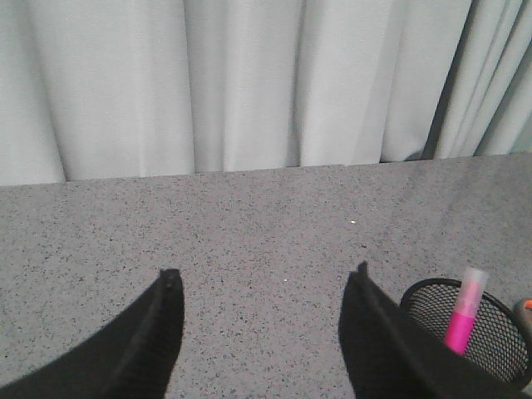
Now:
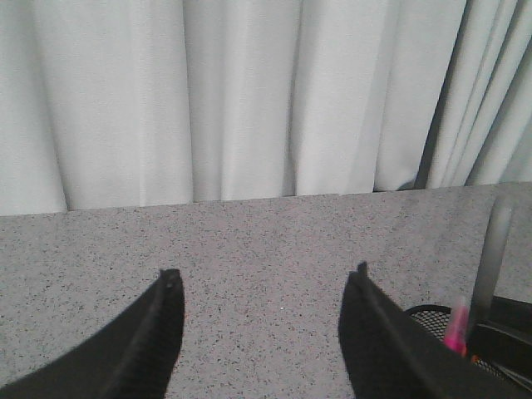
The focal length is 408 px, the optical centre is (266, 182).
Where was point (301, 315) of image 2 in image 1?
[305, 287]
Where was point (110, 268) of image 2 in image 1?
[110, 239]
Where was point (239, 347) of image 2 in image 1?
[242, 318]
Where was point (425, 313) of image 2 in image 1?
[434, 287]
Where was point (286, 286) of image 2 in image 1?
[290, 258]
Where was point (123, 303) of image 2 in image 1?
[124, 275]
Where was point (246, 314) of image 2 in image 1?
[249, 286]
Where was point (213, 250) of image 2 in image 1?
[215, 222]
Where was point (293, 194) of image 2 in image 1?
[297, 165]
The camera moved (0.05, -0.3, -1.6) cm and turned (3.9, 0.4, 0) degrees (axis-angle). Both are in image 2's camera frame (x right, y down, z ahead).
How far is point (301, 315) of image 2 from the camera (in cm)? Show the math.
Same point in image 1: (305, 287)
Lens distortion: small
Corrected for the turn = (305, 287) rotated by (-3.9, -0.4, 0) degrees = (303, 317)
Parallax in x = 303 - 301 = 2 px, too small to triangulate
Depth by eye ≈ 42.4 cm
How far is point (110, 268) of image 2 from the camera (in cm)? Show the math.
Same point in image 1: (110, 239)
Lens distortion: small
Corrected for the turn = (110, 239) rotated by (-3.9, -0.4, 0) degrees = (105, 268)
Parallax in x = 105 - 110 = -5 px, too small to triangulate
Depth by eye ≈ 44.7 cm
